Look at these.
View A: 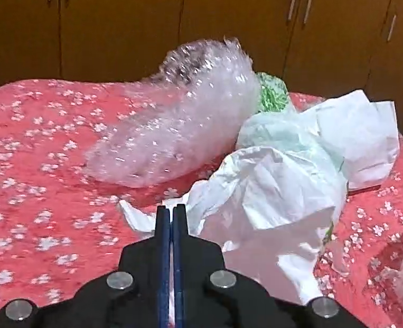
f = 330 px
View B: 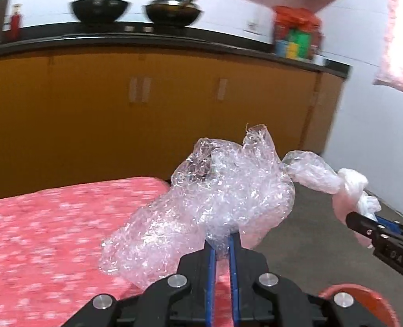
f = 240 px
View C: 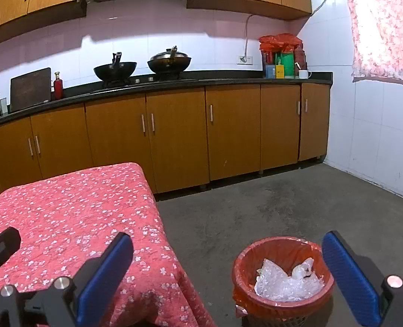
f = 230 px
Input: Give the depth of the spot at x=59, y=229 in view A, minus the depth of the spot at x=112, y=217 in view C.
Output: -23.3 centimetres
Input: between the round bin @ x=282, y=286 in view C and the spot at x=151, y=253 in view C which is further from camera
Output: the round bin @ x=282, y=286 in view C
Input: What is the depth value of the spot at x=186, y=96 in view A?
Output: ~20.7 centimetres
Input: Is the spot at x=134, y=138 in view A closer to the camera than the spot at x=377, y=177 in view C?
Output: yes
